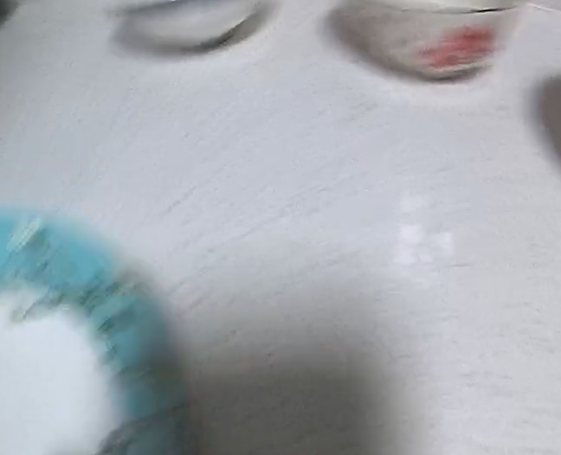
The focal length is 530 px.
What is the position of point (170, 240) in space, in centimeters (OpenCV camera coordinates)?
(-5.3, 0.6, 25.3)

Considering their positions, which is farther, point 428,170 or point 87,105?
point 87,105

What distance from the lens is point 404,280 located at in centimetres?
23.6

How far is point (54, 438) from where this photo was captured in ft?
0.63

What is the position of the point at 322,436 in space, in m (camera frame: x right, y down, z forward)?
(0.018, 0.078, 0.193)

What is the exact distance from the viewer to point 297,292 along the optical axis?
23.3 centimetres

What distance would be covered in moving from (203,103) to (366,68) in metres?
0.11

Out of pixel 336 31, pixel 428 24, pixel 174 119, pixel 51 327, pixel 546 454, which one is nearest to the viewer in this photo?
pixel 546 454

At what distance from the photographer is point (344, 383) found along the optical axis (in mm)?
207

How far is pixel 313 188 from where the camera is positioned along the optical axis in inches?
10.65

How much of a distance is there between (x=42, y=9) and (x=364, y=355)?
436mm

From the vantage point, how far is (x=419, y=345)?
8.51 inches

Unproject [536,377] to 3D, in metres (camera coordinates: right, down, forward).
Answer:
(0.115, 0.056, 0.207)

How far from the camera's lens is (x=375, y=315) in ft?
0.74

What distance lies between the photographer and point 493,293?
0.23 m

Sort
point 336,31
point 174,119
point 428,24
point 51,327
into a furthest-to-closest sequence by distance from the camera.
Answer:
1. point 336,31
2. point 174,119
3. point 428,24
4. point 51,327

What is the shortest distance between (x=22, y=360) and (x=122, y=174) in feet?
0.39

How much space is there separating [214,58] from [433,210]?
0.595 feet

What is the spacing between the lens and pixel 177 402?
180mm

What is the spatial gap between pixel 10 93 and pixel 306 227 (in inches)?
9.99

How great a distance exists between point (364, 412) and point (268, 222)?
0.10m

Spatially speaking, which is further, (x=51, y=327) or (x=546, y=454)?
(x=51, y=327)

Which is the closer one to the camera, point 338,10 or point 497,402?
point 497,402
